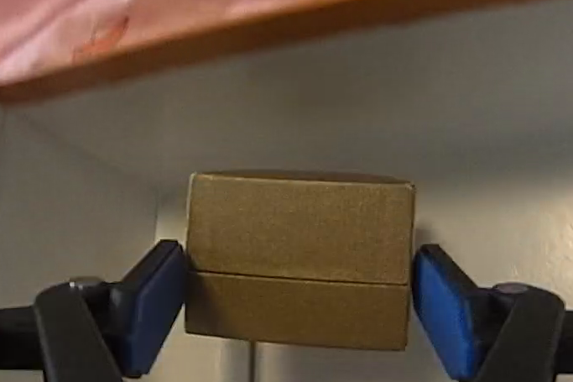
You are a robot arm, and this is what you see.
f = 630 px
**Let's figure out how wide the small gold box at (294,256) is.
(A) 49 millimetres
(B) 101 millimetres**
(A) 49 millimetres

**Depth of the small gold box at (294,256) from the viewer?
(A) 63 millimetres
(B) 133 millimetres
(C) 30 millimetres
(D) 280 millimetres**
(B) 133 millimetres

